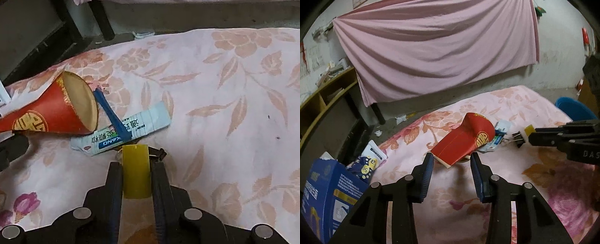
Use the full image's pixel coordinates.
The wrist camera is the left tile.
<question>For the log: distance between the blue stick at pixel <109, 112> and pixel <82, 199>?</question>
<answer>76mm.</answer>
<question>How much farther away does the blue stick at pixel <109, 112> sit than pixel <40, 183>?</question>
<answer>33mm.</answer>
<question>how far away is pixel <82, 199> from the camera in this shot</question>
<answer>139mm.</answer>
